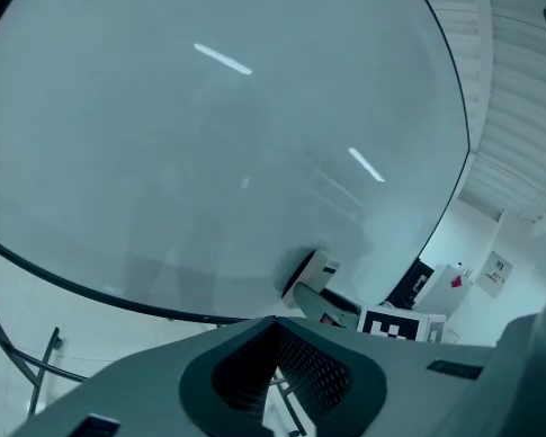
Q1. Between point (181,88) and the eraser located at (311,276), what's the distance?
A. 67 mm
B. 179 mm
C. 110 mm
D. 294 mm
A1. D. 294 mm

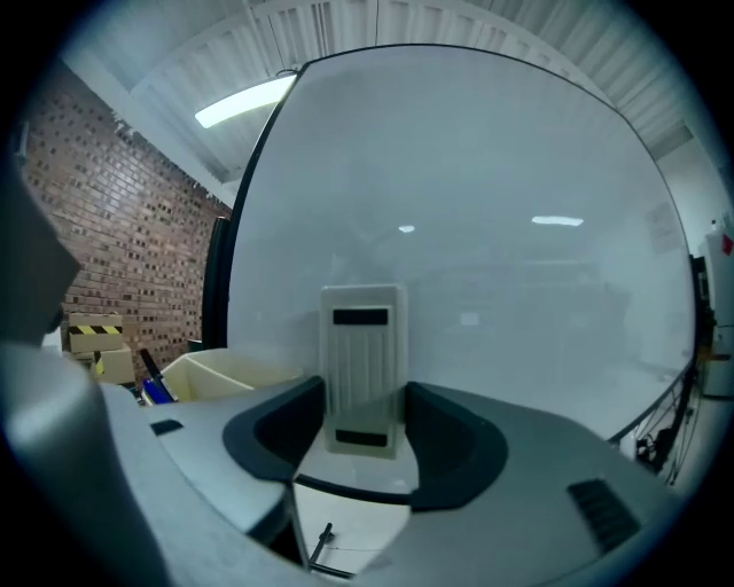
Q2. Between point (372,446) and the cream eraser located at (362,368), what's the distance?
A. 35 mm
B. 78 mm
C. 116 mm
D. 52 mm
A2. D. 52 mm

